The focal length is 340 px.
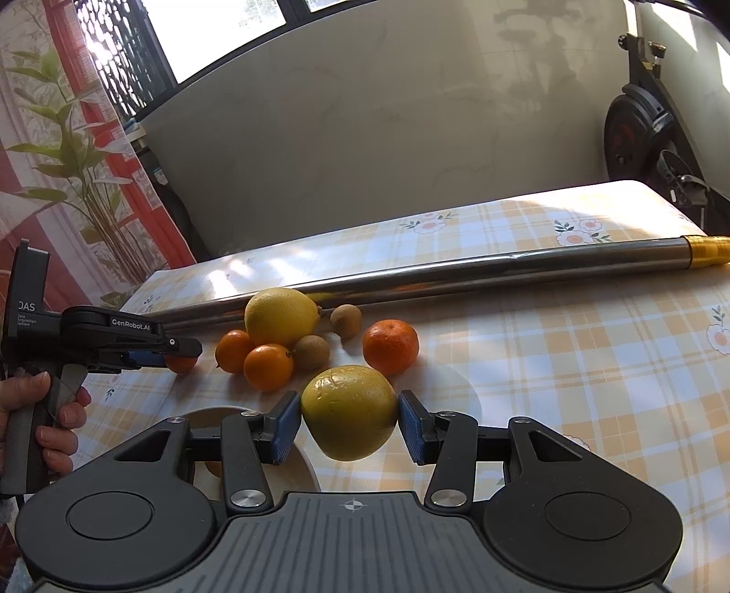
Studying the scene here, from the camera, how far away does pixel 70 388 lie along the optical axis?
0.18 meters

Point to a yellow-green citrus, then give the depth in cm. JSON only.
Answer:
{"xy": [349, 413], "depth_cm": 12.2}

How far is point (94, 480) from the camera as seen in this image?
2.01 inches

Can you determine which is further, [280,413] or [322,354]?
[322,354]

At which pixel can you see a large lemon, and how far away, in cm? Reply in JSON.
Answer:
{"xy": [281, 315], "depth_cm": 26.7}

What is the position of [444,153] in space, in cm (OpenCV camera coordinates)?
(37.4, -65.6, 120.0)

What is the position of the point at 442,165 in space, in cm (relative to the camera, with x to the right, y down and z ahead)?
(37.1, -61.4, 123.8)

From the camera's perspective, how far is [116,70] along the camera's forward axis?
1215 millimetres

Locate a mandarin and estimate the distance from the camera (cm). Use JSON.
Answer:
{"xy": [391, 347], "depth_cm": 22.4}

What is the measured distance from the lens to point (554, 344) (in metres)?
0.20

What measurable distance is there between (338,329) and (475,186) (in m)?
1.24

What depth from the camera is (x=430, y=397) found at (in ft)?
0.70

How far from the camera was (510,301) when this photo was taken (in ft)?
0.82

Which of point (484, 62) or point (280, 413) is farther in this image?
point (484, 62)

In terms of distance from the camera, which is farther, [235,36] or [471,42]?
[235,36]

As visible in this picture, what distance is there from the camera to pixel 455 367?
0.736 ft

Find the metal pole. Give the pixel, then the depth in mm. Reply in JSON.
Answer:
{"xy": [456, 274], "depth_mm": 264}

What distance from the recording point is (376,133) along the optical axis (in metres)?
1.21

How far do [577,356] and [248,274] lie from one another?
0.41m

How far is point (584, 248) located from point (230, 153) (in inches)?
61.25

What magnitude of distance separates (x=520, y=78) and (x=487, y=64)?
0.14 meters

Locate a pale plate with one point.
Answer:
(292, 461)
